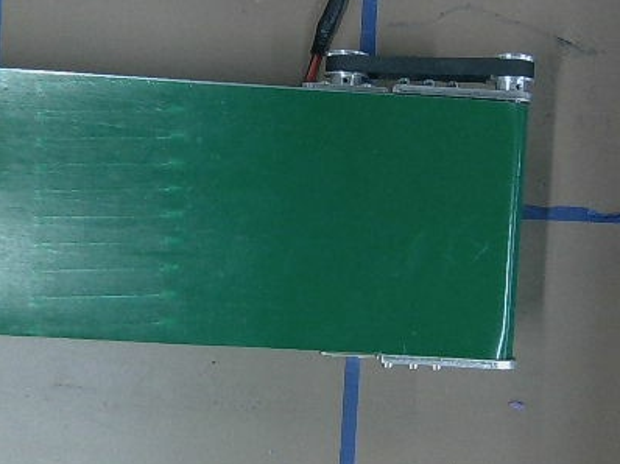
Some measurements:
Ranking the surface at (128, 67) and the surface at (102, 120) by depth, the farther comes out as the surface at (128, 67).
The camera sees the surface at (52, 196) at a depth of 16.3 inches.
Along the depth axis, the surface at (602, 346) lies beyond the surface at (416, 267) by 2.7 inches.
